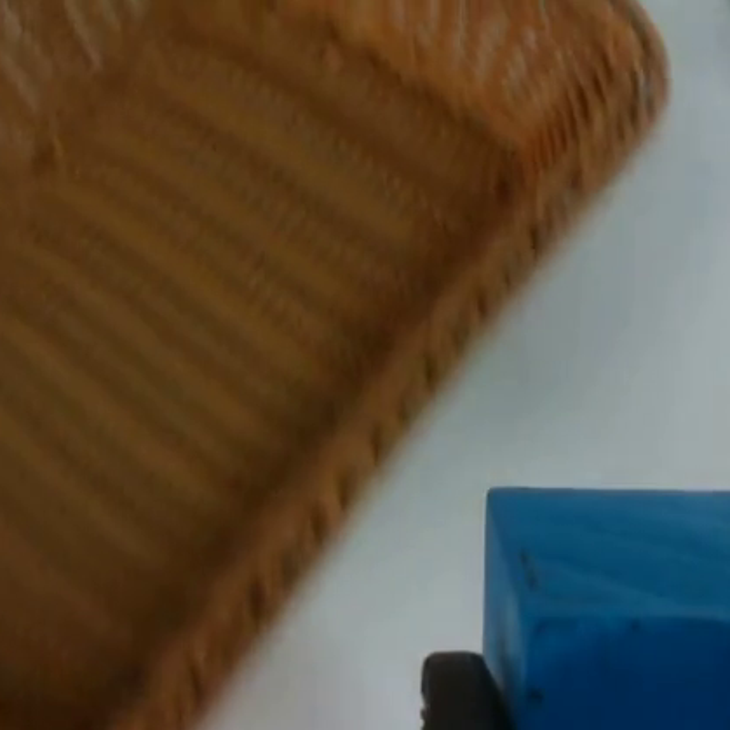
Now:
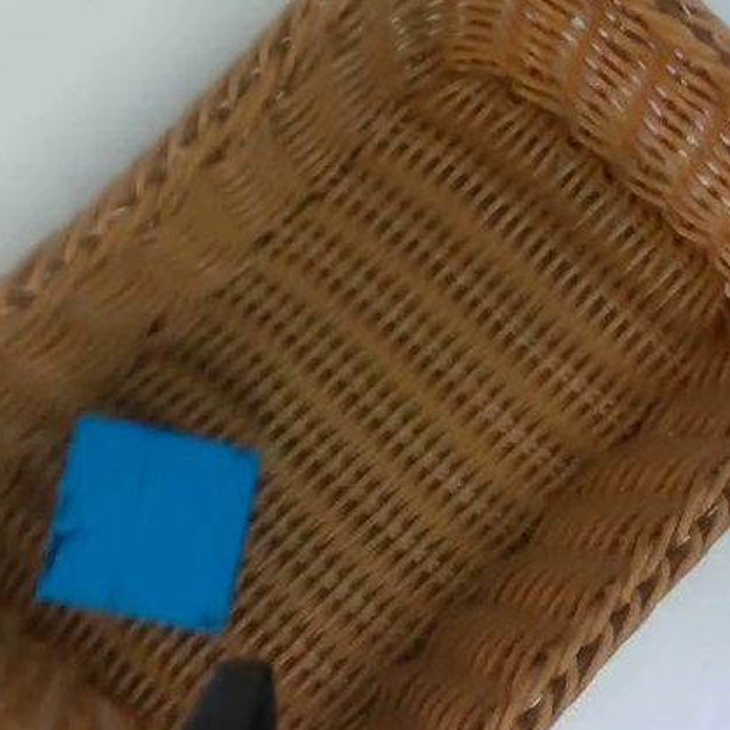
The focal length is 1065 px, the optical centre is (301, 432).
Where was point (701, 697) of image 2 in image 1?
hidden
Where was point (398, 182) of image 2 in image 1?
[174, 99]
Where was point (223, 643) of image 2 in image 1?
[30, 559]
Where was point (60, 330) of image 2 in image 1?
out of view
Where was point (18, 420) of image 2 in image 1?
out of view
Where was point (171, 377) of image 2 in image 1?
out of view
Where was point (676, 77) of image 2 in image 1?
out of view
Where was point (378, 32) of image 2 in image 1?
out of view
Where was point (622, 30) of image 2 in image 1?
out of view
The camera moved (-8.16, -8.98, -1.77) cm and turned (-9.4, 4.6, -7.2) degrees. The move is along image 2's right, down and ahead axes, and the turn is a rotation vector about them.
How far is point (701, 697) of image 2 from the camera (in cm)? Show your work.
In image 1: hidden, so can't triangulate
Estimated depth ~ 35.4 cm
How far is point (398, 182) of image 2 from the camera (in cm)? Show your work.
In image 1: (174, 99)
Lens distortion: small
Without the rotation = (174, 99) rotated by (9.4, -4.6, 7.2) degrees = (132, -131)
Parallax in y = -131 - 182 = -313 px
Pixels from centre = -131 - 432 = -563 px
Depth = (focal length * move down - pixels from centre * move ahead) / parallax = (1065 * (-8.98) - (-563) * (-1.77)) / (-313) = (-9563.7 - 996.51) / (-313) = -10560.21 / (-313) = 33.7 cm
